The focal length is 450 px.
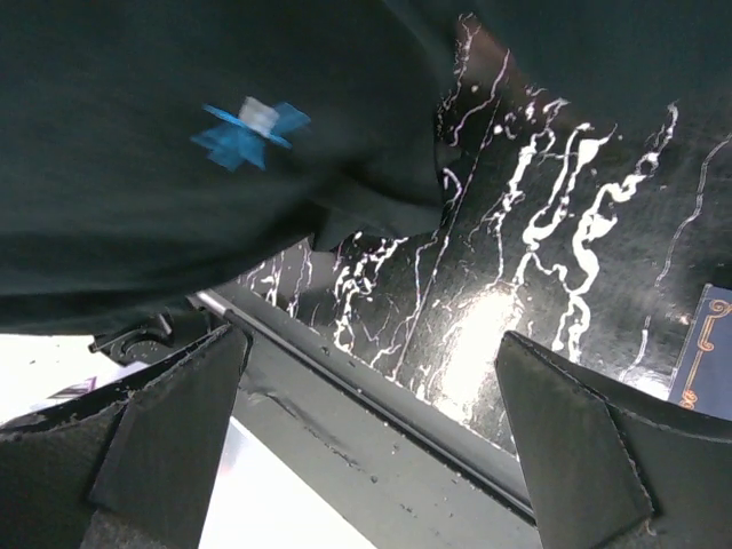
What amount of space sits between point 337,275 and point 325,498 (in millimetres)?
243

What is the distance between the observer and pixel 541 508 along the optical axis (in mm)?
110

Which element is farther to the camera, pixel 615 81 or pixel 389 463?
pixel 389 463

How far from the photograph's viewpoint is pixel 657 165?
32.3cm

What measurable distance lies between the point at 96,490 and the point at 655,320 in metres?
0.350

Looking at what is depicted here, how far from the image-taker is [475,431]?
1.290 ft

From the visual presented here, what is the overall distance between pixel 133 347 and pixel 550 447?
1.672 feet

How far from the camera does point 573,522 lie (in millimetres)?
93

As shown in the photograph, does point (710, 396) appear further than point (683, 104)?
No

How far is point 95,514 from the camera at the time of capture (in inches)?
2.82

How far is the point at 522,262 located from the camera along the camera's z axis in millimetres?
378

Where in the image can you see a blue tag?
[249,132]

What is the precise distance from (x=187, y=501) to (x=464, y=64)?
42.5cm

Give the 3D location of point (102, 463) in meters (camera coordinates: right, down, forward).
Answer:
(-0.045, 0.031, 0.074)

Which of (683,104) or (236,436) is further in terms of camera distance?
(236,436)

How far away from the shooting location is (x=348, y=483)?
1.533ft

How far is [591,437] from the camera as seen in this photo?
0.085m

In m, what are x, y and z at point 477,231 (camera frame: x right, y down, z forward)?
(0.096, -0.043, 0.403)
